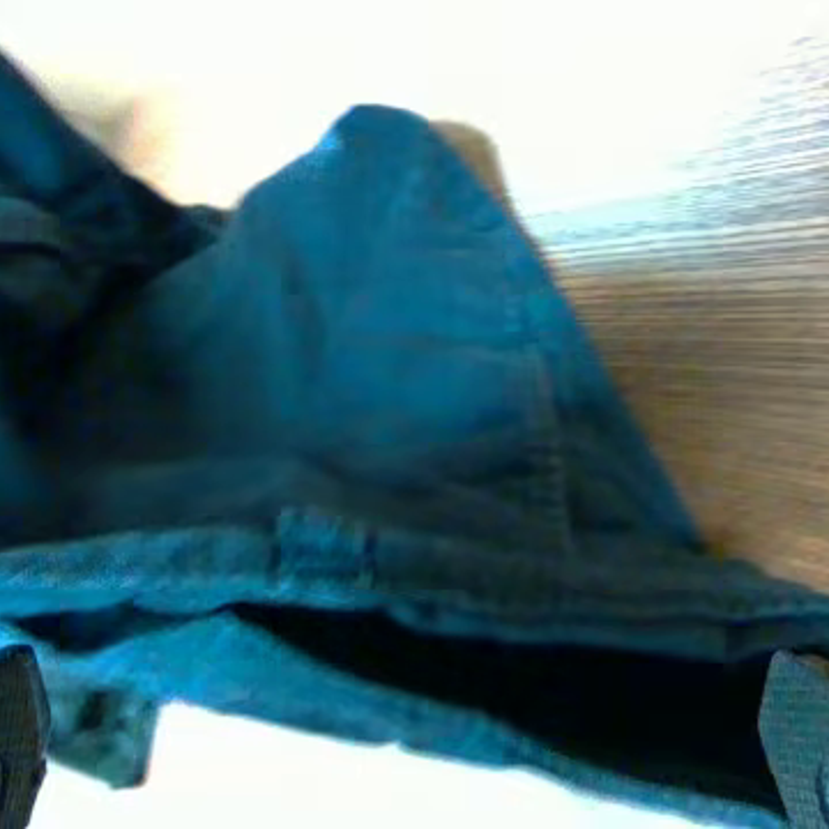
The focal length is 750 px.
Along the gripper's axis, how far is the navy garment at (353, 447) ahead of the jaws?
0.17 m
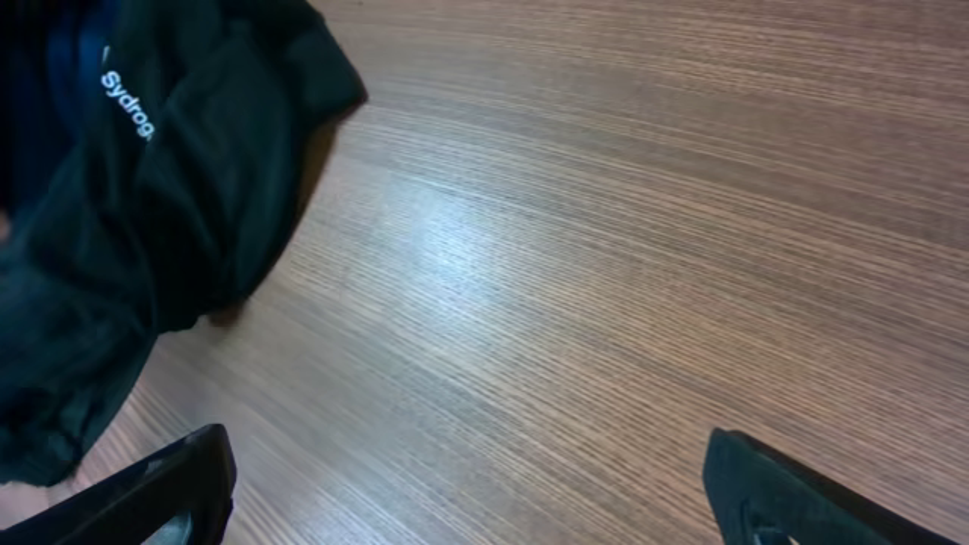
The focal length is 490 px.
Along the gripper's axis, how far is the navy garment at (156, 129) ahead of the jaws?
0.29 m
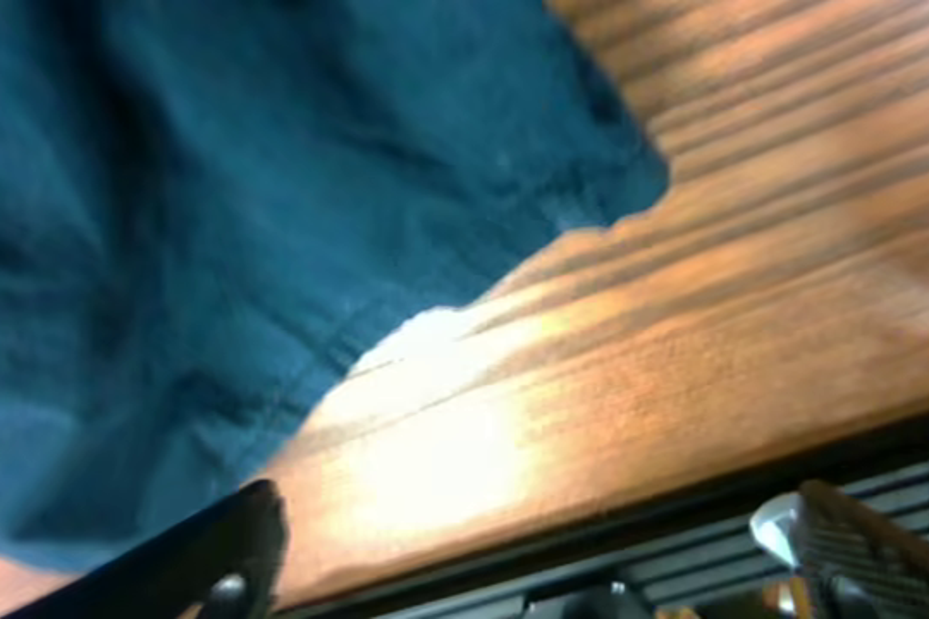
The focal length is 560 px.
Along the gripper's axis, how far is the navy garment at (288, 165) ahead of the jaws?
0.06 m
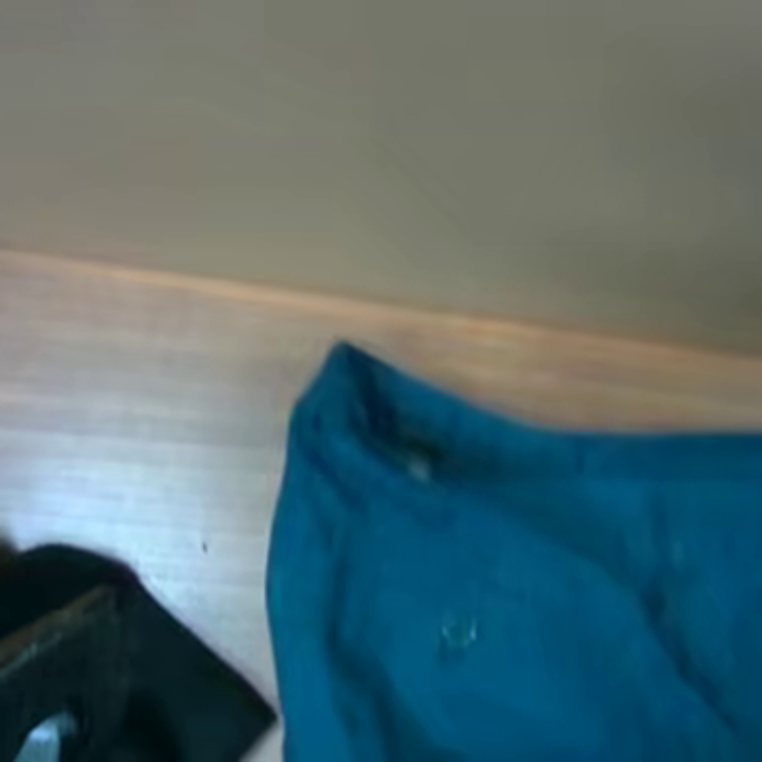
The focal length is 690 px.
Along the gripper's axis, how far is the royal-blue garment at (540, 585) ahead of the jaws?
0.18 m
